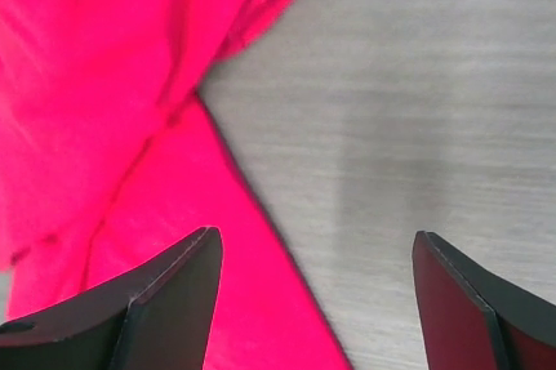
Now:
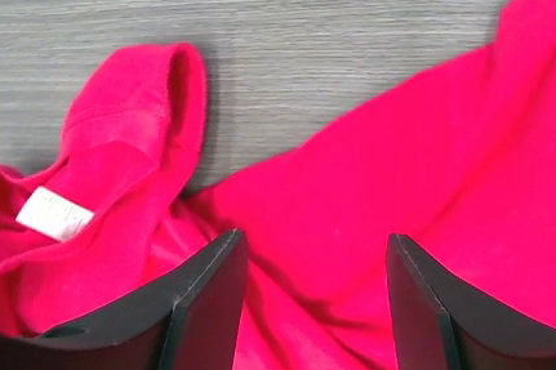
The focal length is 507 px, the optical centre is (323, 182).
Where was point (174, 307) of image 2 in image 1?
on the gripper
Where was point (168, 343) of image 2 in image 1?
on the gripper
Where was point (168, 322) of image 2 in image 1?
on the gripper
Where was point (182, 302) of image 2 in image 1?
on the gripper
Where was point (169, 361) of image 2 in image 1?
on the gripper
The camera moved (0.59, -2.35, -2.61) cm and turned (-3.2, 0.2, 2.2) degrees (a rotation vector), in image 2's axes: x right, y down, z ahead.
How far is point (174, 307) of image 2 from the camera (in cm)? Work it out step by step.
Match in image 1: it moves with the camera, so can't triangulate
Depth by eye ≈ 8.6 cm
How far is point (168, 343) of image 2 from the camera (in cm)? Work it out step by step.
Match in image 1: it moves with the camera, so can't triangulate
Depth by eye ≈ 7.6 cm
